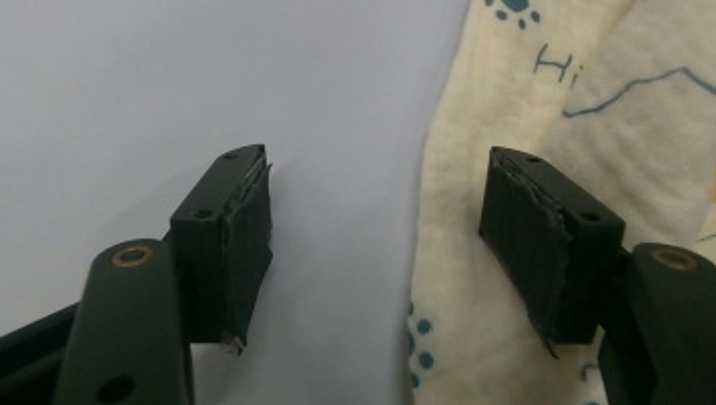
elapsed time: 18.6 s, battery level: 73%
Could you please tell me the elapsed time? The elapsed time is 18.6 s.
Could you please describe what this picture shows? Two black gripper fingers are open above a plain pale surface, with a cream fabric printed with blue-green designs lying on the right.
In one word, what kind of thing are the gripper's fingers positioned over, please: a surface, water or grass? Surface
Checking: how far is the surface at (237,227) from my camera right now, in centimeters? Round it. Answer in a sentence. In this image, the depth of the surface at (237,227) is roughly 8cm.
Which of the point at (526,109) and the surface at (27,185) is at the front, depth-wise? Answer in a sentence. Between the point at (526,109) and the surface at (27,185), the one more in the foreground is the surface at (27,185).
